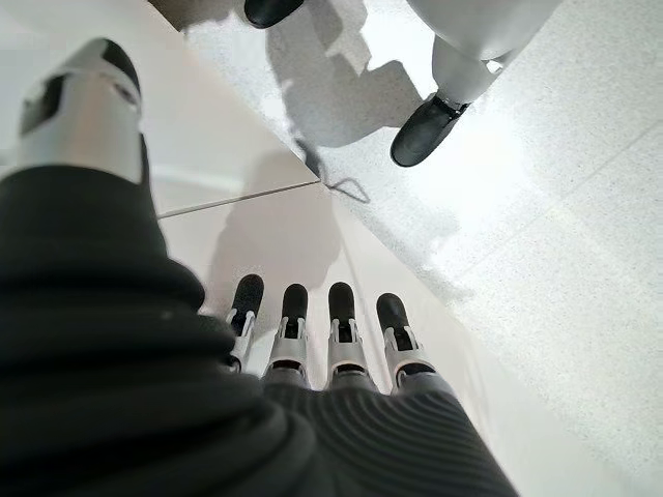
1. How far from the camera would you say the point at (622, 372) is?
548 millimeters.
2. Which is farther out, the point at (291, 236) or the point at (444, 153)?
The point at (444, 153).
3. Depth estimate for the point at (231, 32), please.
597 millimeters.
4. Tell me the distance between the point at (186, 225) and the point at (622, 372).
731 millimeters.
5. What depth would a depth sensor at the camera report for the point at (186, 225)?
162 millimeters.
